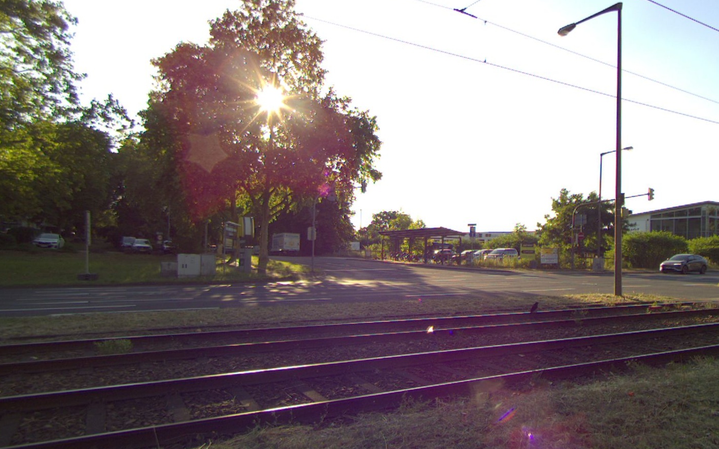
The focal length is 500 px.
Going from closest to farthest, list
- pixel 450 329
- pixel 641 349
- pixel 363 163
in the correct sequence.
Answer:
pixel 641 349 < pixel 450 329 < pixel 363 163

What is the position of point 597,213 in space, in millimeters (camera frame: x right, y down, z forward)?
(21371, -931, 44150)

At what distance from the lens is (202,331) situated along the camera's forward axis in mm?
8930

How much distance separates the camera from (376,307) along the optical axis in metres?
12.0

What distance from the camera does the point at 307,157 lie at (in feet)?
139

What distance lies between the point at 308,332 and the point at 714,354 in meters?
6.76

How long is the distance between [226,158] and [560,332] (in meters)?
25.5

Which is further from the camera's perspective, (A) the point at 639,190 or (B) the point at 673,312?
(A) the point at 639,190

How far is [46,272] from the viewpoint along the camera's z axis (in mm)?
25362

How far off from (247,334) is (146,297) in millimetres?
7873

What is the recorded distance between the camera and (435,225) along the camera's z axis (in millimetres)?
49969

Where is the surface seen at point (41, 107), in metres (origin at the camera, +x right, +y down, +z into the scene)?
(-16.69, -5.89, 27.59)

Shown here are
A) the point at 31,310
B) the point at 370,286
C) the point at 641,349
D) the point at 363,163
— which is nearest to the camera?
the point at 641,349

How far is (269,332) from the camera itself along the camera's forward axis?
937cm

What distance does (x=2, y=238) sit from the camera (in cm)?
4303

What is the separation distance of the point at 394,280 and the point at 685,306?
46.0 ft

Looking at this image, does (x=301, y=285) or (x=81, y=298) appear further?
(x=301, y=285)

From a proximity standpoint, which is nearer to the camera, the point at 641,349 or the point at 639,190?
the point at 641,349

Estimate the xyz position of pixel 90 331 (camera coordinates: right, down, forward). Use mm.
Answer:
(-4590, 1770, 8768)

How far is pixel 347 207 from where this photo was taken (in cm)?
7861

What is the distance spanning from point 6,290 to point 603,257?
4550 centimetres

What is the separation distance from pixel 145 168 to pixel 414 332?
42828 mm

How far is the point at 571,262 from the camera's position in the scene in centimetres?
4440
